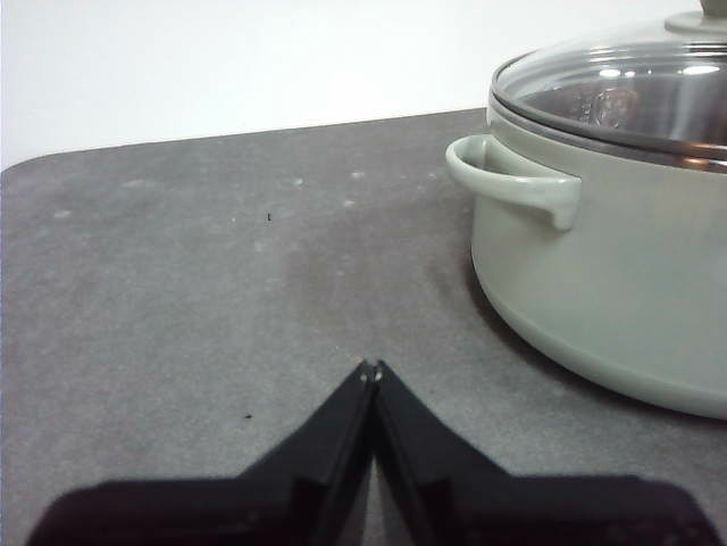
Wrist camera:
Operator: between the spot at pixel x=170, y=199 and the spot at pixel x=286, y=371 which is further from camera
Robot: The spot at pixel x=170, y=199
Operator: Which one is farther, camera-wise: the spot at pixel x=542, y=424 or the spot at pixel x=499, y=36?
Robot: The spot at pixel x=499, y=36
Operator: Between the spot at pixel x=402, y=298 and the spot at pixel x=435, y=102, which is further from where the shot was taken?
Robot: The spot at pixel x=435, y=102
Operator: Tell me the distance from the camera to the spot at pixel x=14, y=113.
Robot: 65.6 centimeters
